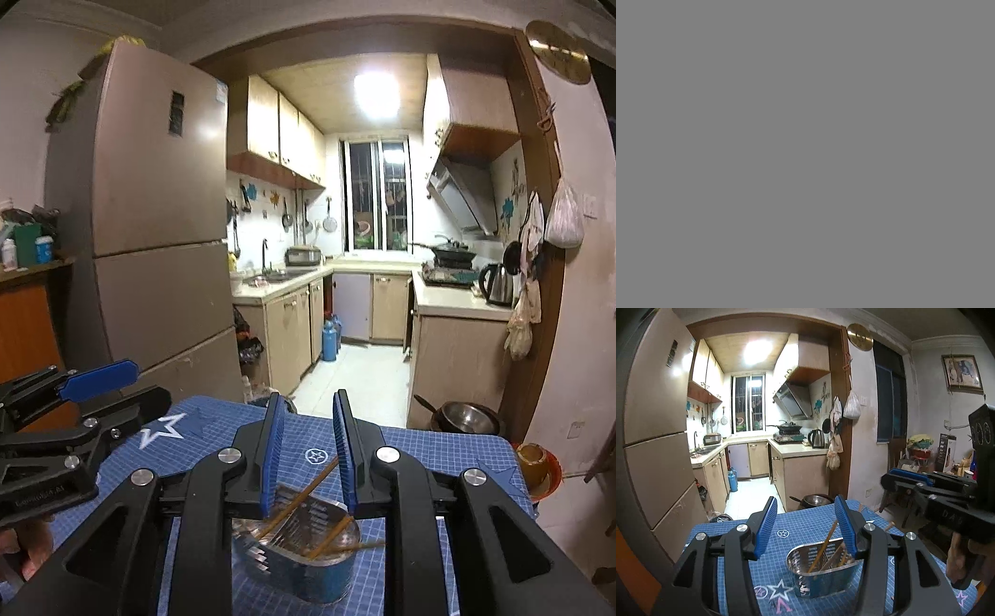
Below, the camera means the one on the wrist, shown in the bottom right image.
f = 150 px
How far back from the lens is the blue star-patterned table located at (796, 528) (m)?
Answer: Around 0.50 meters.
distance from the blue star-patterned table located at (796, 528) to the floor located at (752, 497) (m)?
Answer: Estimated: 1.82 meters.
Pick the nearer of the floor located at (752, 497) and the steel perforated utensil holder located at (824, 575).
Answer: I'd say the steel perforated utensil holder.
checking depth order, the spot at (829, 451) or the spot at (765, 472) nearer the camera?
Answer: It looks like the spot at (829, 451) is nearer.
I'd like the distance from the camera to the spot at (871, 419). Report lengths in m.
Answer: It's roughly 1.31 meters from the lens.
